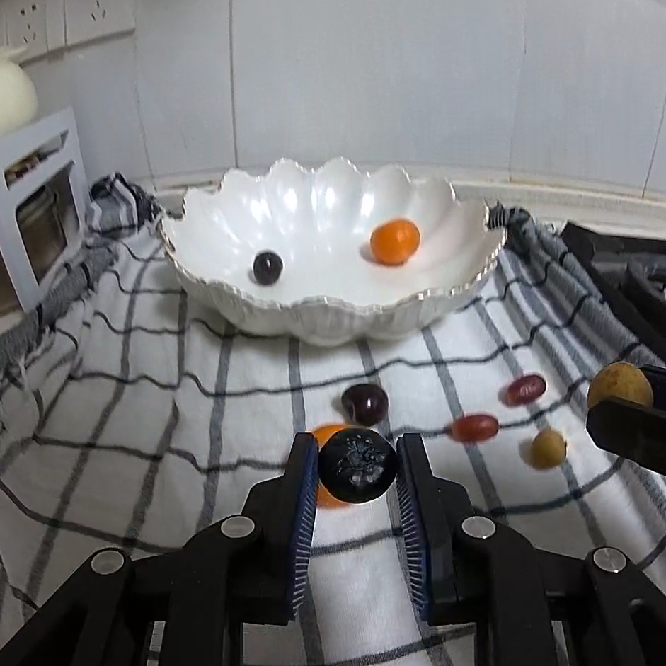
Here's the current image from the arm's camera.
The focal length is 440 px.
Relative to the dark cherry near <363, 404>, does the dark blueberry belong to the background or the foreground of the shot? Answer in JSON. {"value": "the foreground"}
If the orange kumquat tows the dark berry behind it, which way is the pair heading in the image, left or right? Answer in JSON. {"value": "right"}
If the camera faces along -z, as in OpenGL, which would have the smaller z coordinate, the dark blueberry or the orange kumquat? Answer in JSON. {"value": "the orange kumquat"}
